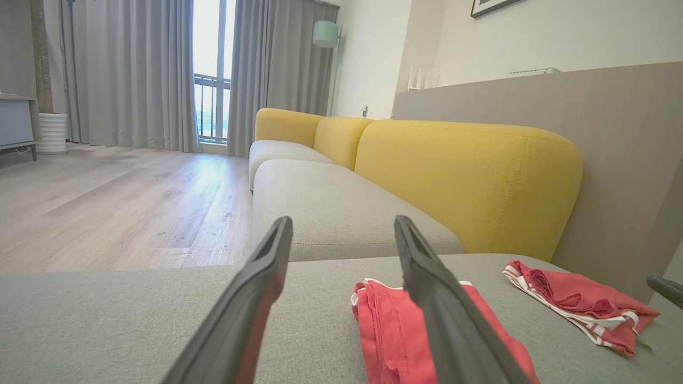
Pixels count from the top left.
the surface at x=233, y=237 z distance from camera = 1.263 metres.
range to the surface at x=571, y=152 = 0.721 metres.
the yellow backrest at x=469, y=181 z-depth = 0.804 metres.
the surface at x=318, y=61 depth estimate = 3.396 metres.
the surface at x=574, y=93 distance from the yellow backrest at x=469, y=181 = 0.455 metres.
Euclidean the surface at x=571, y=152–the surface at x=318, y=61 = 3.322 metres.
viewer distance to the surface at x=574, y=93 = 0.809 metres.
3D distance between the surface at x=233, y=237 and the surface at x=238, y=314 = 1.305 metres.
